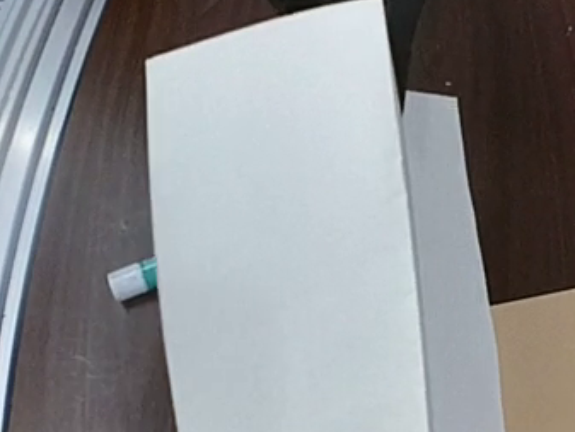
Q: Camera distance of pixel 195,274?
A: 13.9 centimeters
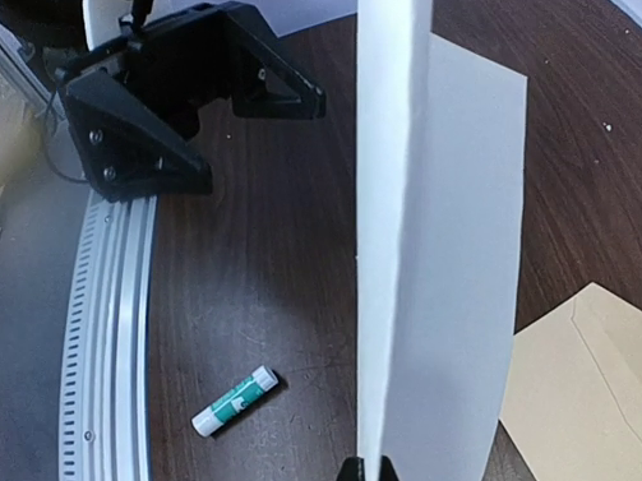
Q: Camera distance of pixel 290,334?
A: 37.1 centimeters
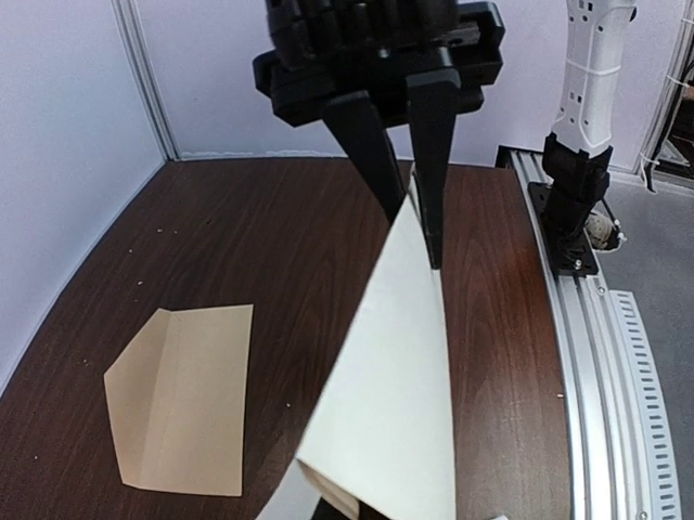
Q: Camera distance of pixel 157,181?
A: 64.4 centimeters
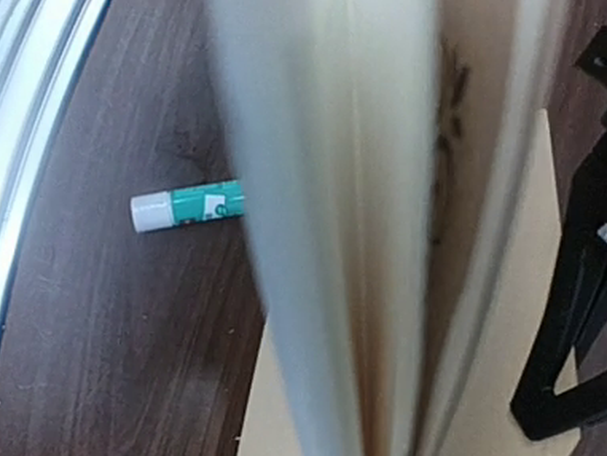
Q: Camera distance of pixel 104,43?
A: 30.0 centimeters
